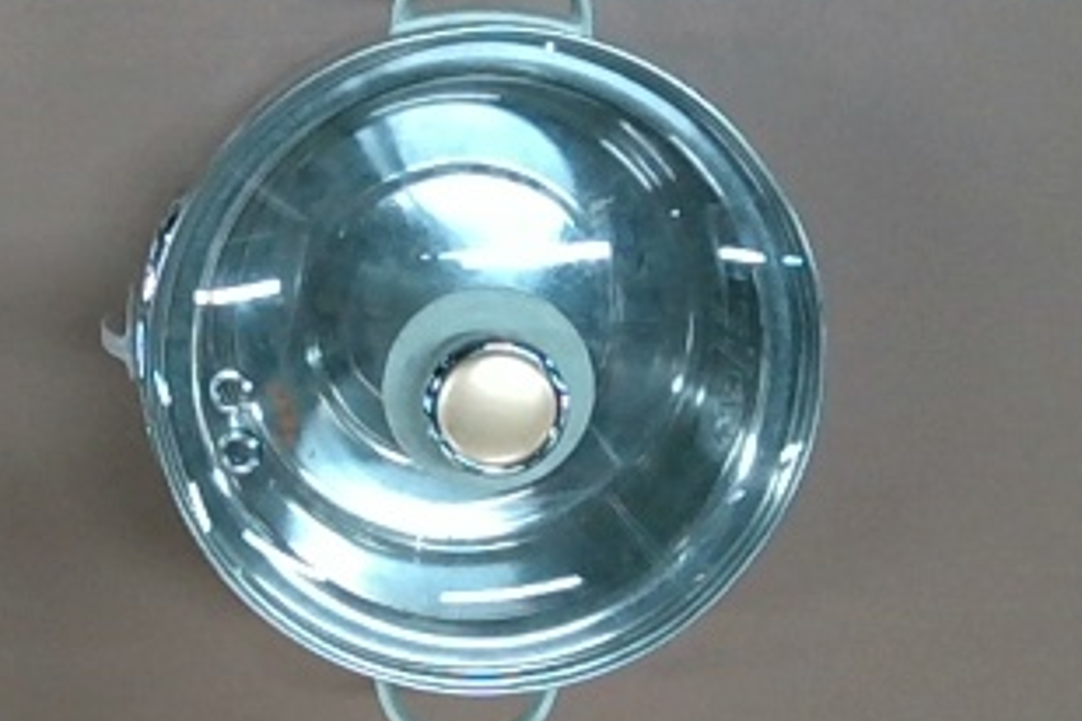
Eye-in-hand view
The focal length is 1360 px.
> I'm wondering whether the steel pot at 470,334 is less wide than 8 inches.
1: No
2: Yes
1: No
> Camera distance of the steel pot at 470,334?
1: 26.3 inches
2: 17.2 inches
2: 17.2 inches
